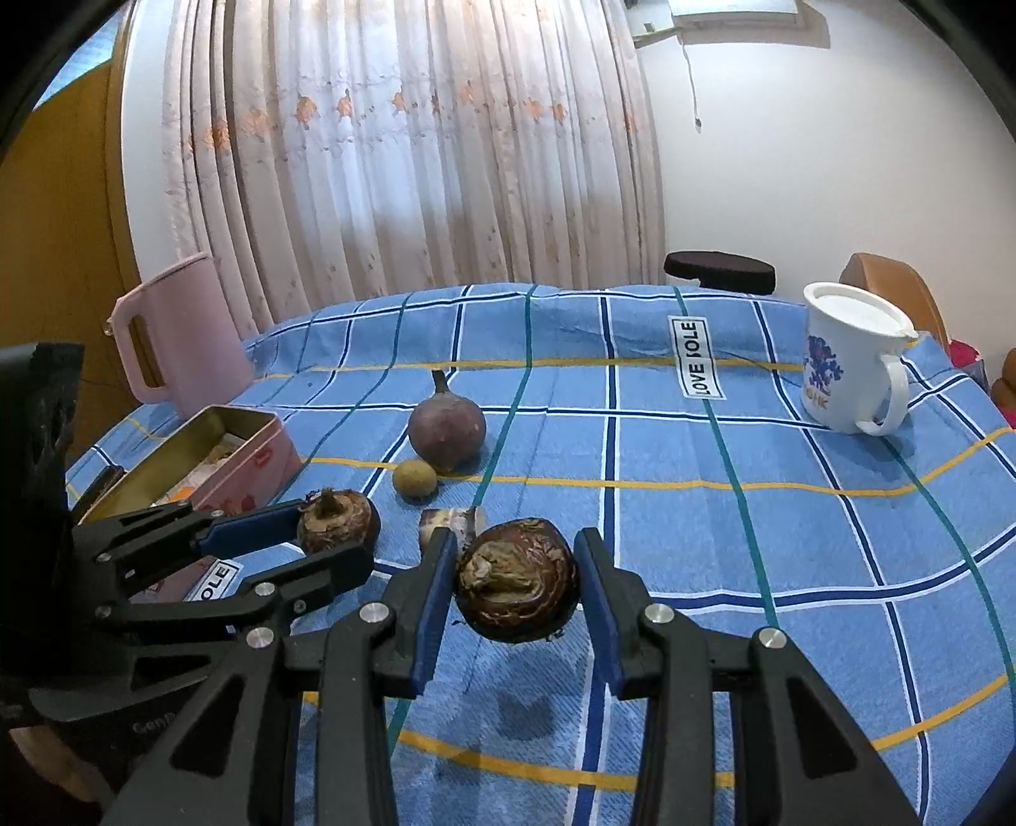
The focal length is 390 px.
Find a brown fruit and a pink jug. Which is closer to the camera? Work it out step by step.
Brown fruit: pixel (446, 422), depth ≈ 23.5 cm
Pink jug: pixel (206, 368), depth ≈ 39.9 cm
Depths: 23.5 < 39.9
Closer: brown fruit
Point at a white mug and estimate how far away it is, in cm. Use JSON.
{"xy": [837, 322], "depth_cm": 18.6}
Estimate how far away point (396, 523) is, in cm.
21.6
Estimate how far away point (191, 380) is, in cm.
38.9
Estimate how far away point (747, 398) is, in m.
0.28
